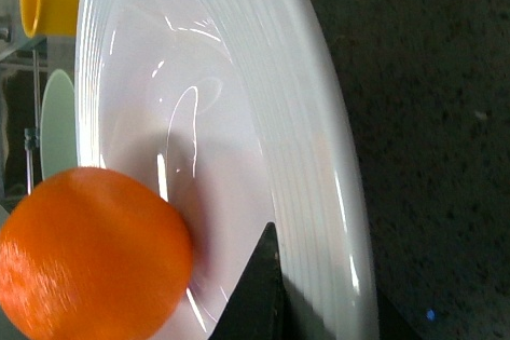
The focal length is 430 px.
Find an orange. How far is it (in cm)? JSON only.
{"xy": [92, 254], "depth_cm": 14.6}
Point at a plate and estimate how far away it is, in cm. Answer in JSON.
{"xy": [209, 99], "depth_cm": 15.8}
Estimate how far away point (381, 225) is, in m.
0.176
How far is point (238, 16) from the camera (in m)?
0.082
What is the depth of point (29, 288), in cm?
14.2
